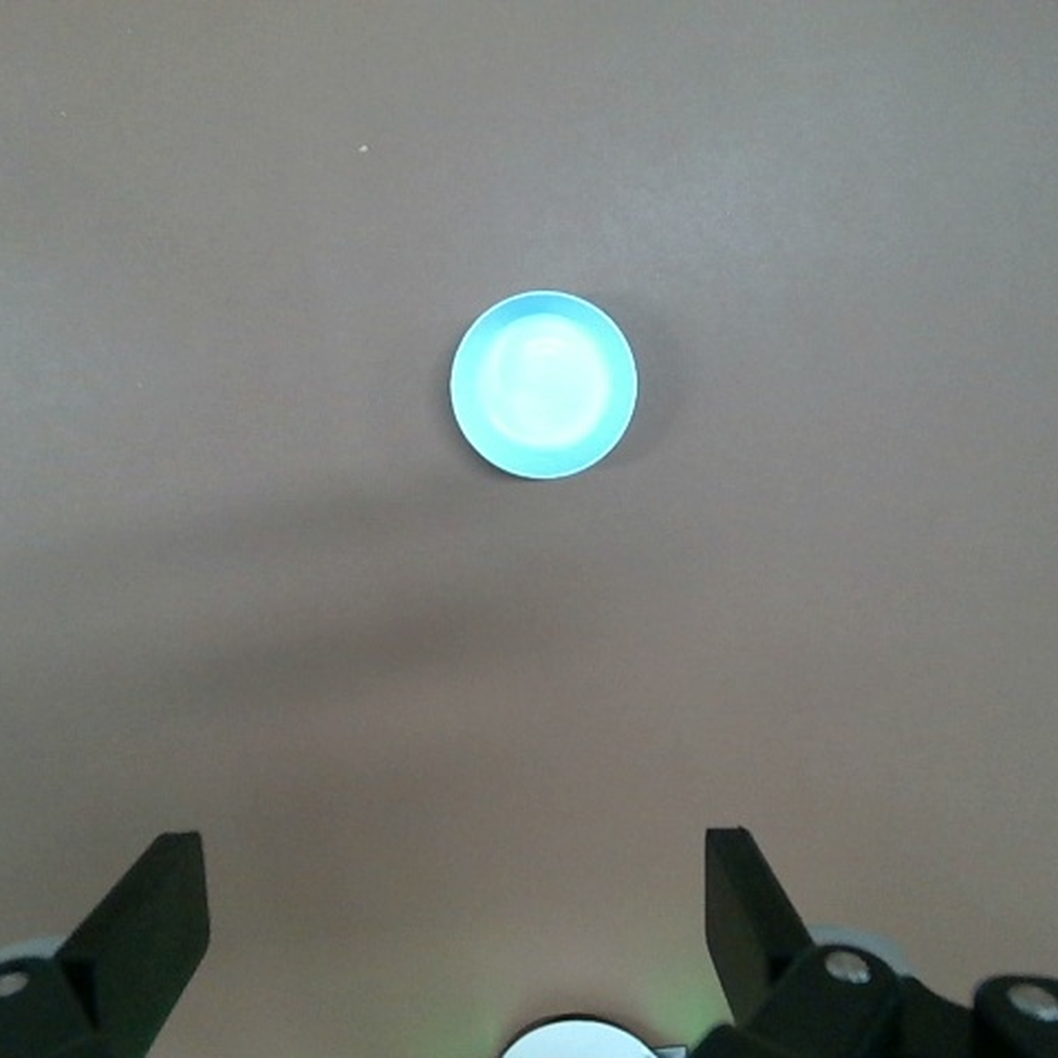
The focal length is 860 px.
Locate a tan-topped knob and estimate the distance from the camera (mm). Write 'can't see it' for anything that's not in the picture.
can't see it
